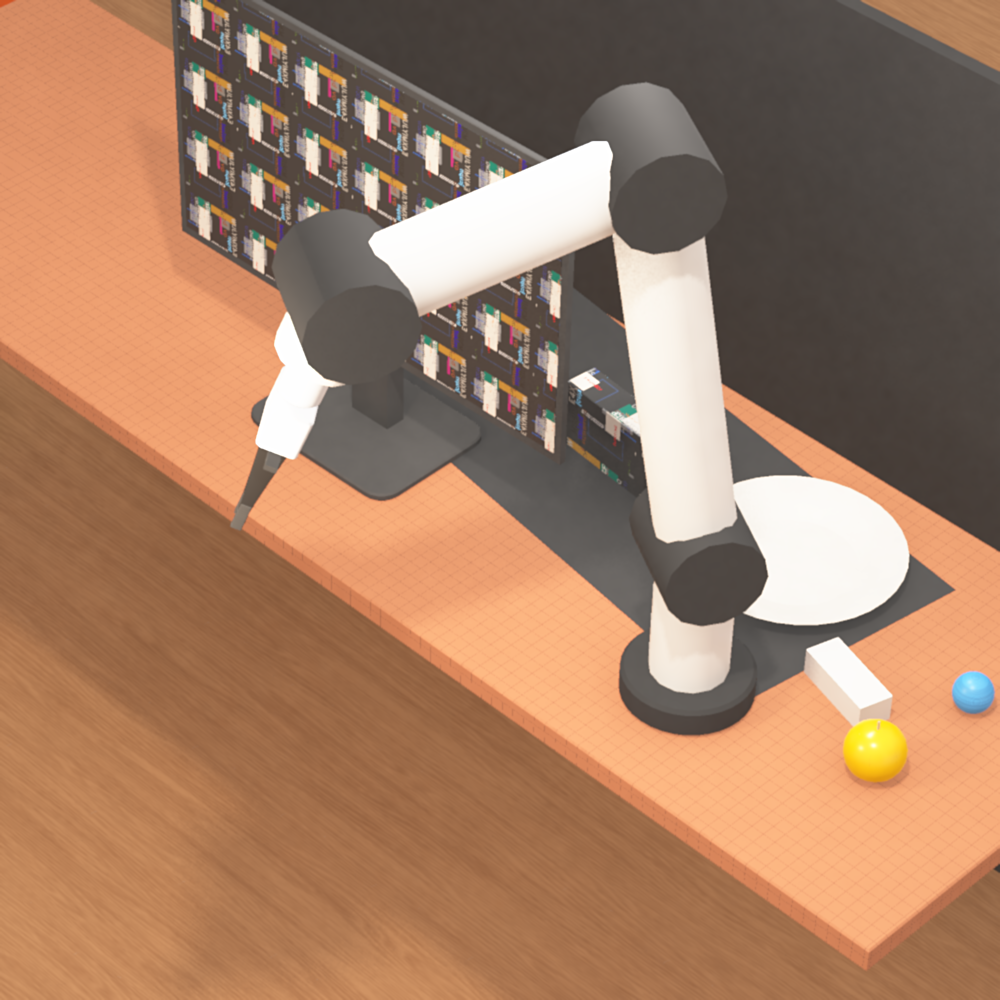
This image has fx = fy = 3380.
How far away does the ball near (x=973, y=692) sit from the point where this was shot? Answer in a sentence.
It's about 3.38 metres away.
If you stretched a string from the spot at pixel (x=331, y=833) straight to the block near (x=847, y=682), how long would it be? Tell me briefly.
Best guess: 1.08 metres.
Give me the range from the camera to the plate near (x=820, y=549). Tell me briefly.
About 3.59 metres from the camera.
